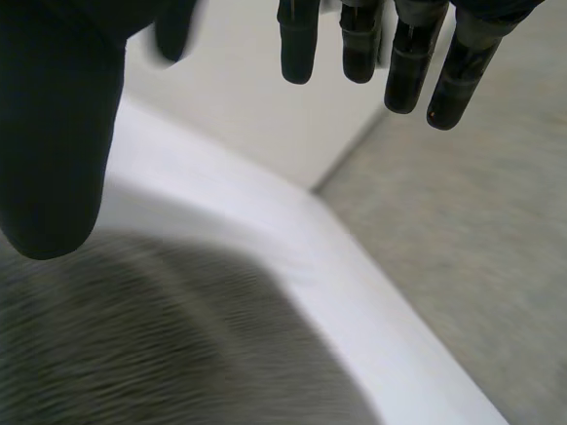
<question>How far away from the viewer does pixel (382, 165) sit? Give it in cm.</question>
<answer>Roughly 85.1 centimeters.</answer>
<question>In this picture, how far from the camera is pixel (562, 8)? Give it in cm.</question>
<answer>Maybe 68.8 centimeters.</answer>
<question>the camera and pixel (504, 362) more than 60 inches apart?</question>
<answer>No.</answer>
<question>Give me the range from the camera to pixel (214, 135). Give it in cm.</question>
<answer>About 73.5 centimeters from the camera.</answer>
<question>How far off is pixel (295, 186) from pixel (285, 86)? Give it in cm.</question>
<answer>It comes to 23.0 centimeters.</answer>
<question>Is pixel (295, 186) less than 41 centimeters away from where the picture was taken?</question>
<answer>No.</answer>
